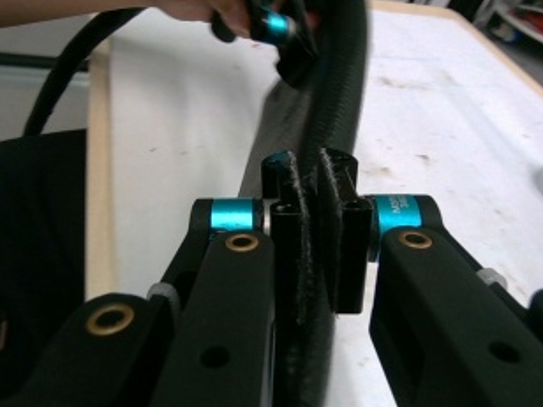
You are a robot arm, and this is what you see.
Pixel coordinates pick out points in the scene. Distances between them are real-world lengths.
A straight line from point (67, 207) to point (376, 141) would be 277 millimeters long.
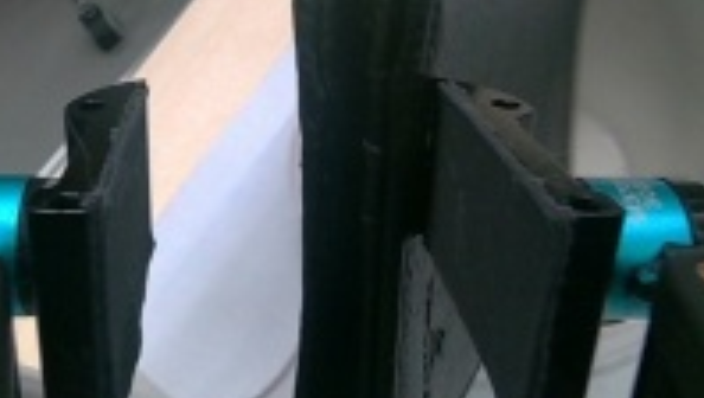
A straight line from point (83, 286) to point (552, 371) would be 49 millimeters long.
